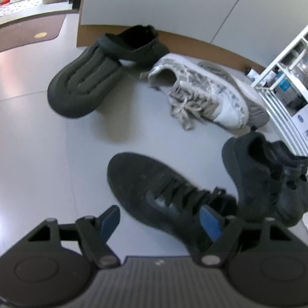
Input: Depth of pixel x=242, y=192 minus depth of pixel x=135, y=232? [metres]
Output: 0.074 m
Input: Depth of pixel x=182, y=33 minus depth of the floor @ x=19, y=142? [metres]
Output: 0.249 m
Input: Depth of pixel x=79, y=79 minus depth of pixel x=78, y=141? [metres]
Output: -0.064 m
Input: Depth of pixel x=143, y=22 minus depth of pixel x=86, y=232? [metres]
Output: 0.381 m
